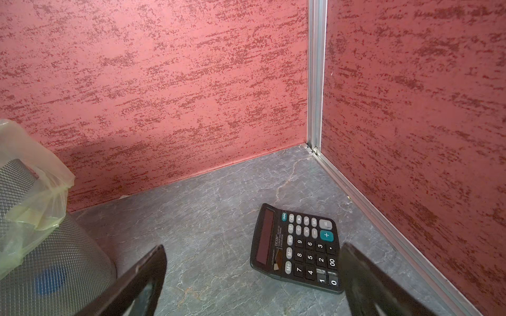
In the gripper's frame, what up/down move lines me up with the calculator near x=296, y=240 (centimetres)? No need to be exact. down: 18 cm
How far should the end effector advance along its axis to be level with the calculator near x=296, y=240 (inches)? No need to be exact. 6 in
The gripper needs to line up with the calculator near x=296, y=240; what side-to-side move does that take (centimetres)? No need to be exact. right: 8 cm
